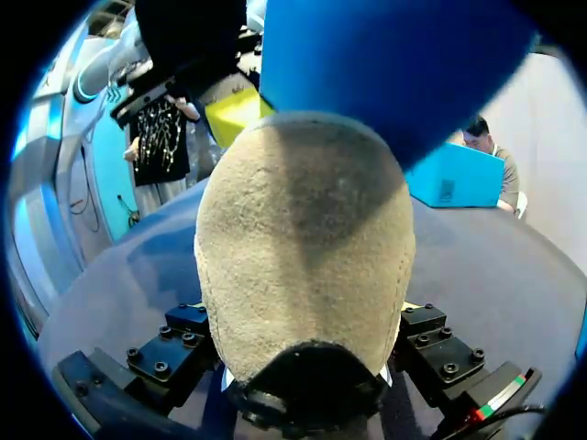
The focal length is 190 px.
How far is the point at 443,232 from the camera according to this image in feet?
0.81

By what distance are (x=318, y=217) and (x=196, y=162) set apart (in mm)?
2446

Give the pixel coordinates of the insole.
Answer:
(385, 64)

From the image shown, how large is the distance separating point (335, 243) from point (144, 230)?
0.40m

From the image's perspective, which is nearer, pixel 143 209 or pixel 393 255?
pixel 393 255

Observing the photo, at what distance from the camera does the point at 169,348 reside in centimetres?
4.9

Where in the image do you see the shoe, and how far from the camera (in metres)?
[303, 266], 0.050 metres

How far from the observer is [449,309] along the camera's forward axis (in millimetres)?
122

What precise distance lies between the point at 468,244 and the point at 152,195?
133.8 centimetres

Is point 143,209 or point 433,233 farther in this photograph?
point 143,209

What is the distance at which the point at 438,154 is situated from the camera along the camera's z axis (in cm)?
29.6

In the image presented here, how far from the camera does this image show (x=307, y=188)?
0.05m

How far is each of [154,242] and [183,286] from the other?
0.15 metres

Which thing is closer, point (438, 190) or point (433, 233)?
point (433, 233)

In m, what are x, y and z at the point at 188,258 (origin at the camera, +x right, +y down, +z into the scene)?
(-0.147, 0.040, 0.205)

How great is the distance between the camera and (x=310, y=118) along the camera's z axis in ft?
0.16

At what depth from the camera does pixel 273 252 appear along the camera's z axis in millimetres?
50

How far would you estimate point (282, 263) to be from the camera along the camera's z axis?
50 millimetres

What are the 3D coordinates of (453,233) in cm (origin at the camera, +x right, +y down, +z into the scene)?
(23.4, 1.2, 24.3)
